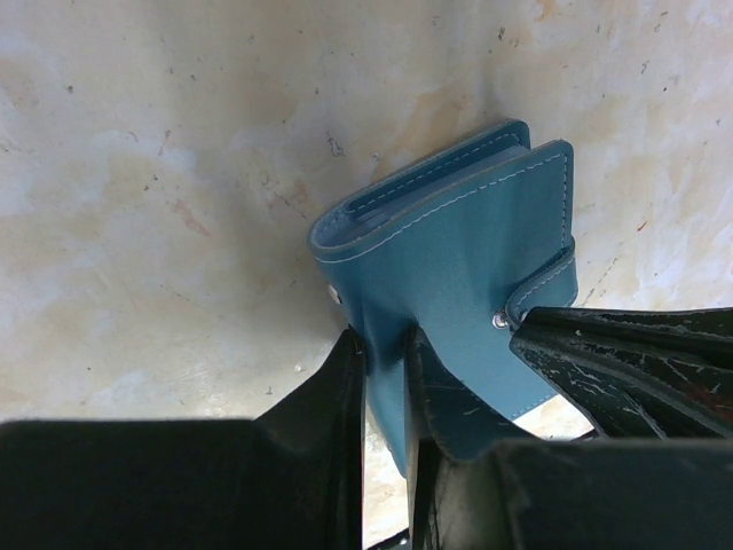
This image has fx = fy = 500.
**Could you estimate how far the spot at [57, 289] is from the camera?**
11.2 centimeters

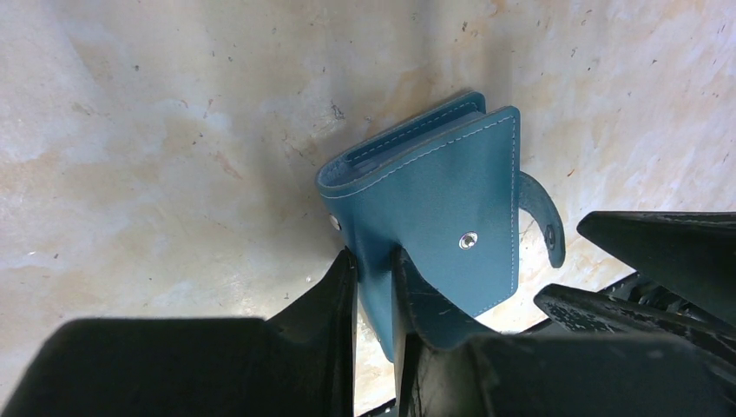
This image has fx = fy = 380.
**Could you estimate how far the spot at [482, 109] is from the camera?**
14.4 centimeters

